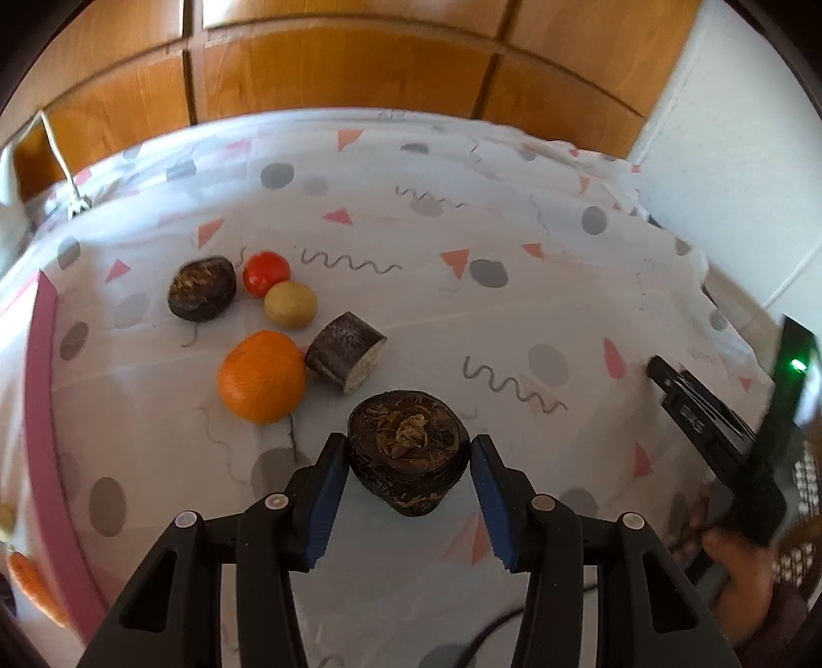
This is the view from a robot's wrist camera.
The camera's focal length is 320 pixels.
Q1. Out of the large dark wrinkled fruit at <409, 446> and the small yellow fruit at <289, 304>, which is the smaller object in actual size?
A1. The small yellow fruit

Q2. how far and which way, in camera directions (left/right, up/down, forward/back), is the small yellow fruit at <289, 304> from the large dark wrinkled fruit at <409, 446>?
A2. 6.1 cm left, 5.8 cm up and 4.5 cm forward

